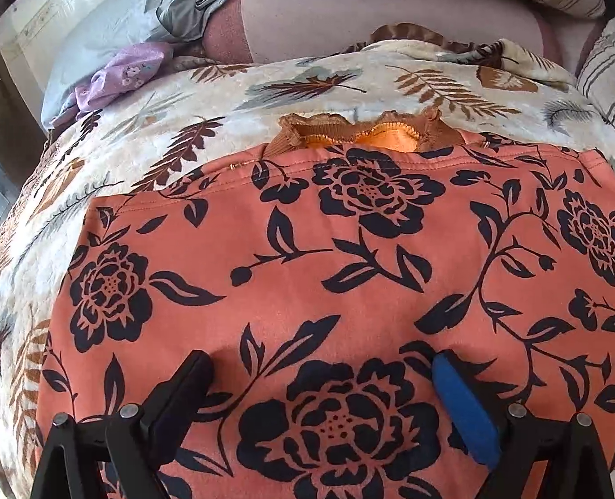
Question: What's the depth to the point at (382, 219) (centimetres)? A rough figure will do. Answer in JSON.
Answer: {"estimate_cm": 14}

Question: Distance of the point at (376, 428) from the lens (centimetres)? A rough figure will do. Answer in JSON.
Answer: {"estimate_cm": 8}

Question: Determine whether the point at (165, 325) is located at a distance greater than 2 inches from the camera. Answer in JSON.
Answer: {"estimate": true}

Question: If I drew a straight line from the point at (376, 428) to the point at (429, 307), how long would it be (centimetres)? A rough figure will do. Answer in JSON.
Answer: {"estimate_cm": 6}

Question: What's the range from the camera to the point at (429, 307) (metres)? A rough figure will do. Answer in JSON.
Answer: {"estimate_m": 0.11}

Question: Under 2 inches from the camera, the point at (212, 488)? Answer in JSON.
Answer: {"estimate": false}

